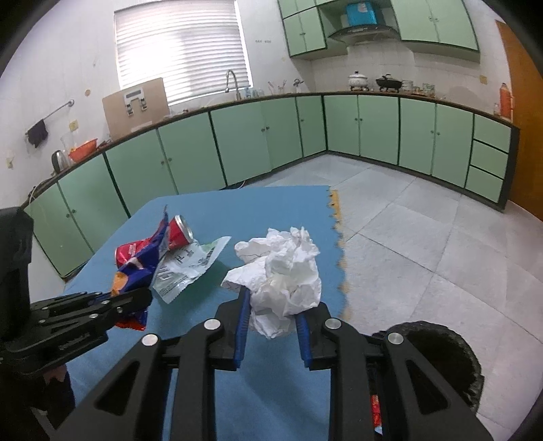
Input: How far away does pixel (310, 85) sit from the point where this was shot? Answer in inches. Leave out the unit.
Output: 95.6
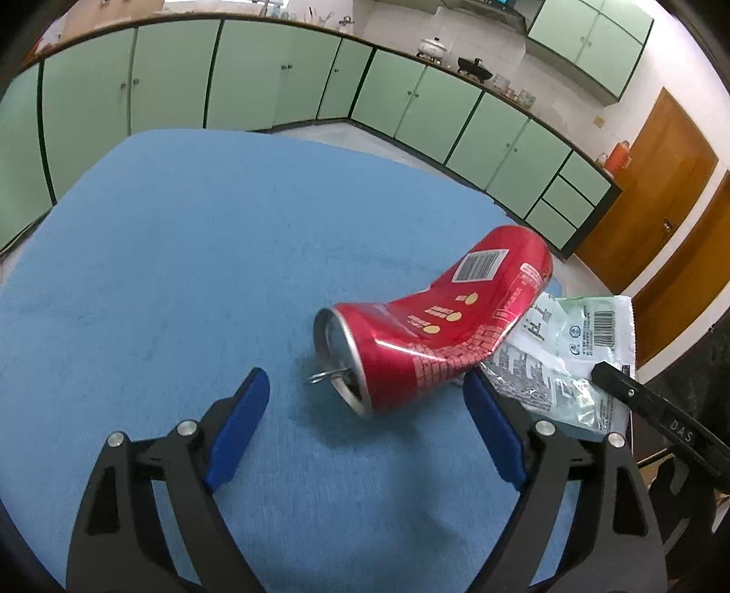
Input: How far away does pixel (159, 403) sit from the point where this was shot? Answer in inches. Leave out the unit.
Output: 3.9
